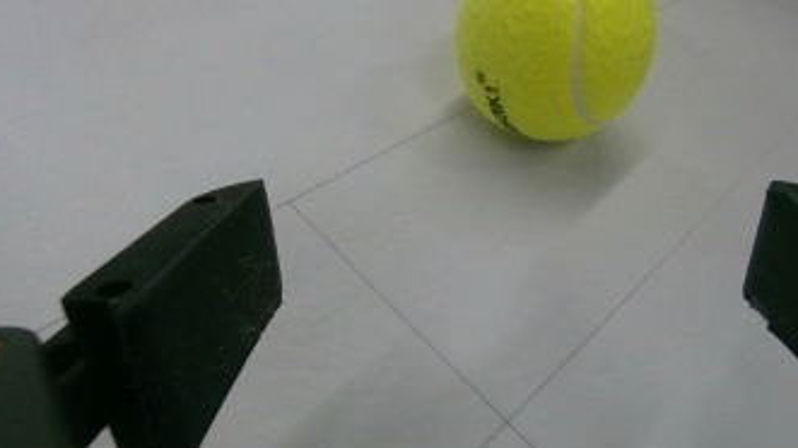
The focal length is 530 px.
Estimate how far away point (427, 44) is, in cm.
22.2
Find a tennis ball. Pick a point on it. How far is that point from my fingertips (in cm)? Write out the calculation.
Where the fingertips would meet: at (502, 228), depth: about 10.8 cm
Tennis ball: at (555, 30), depth: about 14.9 cm
Forward = object depth - fingertip depth = 14.9 - 10.8 = 4.1 cm
Right of the fingertips: about 1.7 cm
Down from the fingertips: about -5.8 cm
Total distance = sqrt(forward^2 + right^2 + down^2) = sqrt(4.1^2 + 1.7^2 + (-5.8)^2) = 7.3 cm
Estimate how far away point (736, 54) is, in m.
0.263
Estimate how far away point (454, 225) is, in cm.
16.3
